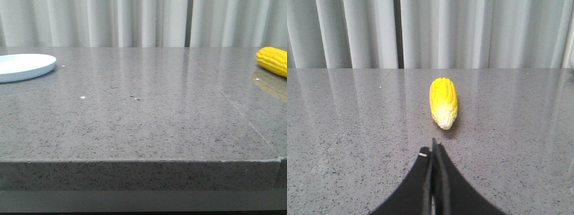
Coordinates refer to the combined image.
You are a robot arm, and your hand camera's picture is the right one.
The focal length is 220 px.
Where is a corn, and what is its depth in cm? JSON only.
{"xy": [443, 102], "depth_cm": 33.9}
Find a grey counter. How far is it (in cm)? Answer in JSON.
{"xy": [354, 134], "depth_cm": 33.3}
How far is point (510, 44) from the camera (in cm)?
70.2
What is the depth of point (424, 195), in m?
0.071
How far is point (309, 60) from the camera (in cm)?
75.0
